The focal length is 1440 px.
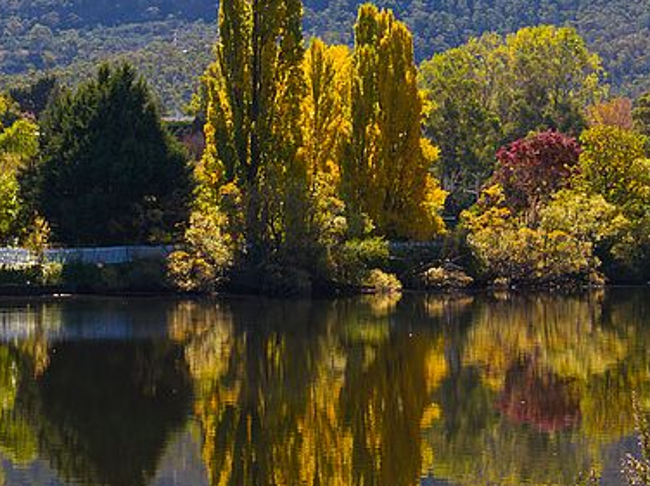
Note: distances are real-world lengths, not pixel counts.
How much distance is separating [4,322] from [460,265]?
787 inches

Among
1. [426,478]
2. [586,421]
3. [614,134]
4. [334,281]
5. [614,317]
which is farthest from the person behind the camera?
[614,134]

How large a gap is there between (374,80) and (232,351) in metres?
23.4

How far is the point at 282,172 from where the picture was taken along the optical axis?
48.6 meters

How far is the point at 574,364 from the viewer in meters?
29.8

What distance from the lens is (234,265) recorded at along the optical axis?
162 ft

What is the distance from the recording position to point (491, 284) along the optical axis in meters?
53.7

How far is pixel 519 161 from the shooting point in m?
59.7

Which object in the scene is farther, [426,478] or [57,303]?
[57,303]

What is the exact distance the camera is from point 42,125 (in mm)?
58834

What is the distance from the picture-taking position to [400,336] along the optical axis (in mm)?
35364

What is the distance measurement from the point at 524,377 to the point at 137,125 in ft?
97.4

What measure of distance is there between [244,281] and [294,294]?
179 centimetres

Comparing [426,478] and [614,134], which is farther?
[614,134]

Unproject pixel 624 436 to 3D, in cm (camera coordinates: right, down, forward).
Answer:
(436, 282, 2065)

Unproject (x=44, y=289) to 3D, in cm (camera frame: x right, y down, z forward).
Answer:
(-976, 164, 5090)

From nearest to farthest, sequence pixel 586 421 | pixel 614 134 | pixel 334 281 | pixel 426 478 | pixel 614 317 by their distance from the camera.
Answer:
pixel 426 478, pixel 586 421, pixel 614 317, pixel 334 281, pixel 614 134

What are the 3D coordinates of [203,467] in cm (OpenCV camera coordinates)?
(-159, 295, 1897)

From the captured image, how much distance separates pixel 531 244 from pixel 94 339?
22537 millimetres

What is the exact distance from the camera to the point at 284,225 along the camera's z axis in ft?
160

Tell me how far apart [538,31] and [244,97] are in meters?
32.2

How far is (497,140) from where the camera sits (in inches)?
2811

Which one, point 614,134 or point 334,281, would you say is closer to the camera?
point 334,281
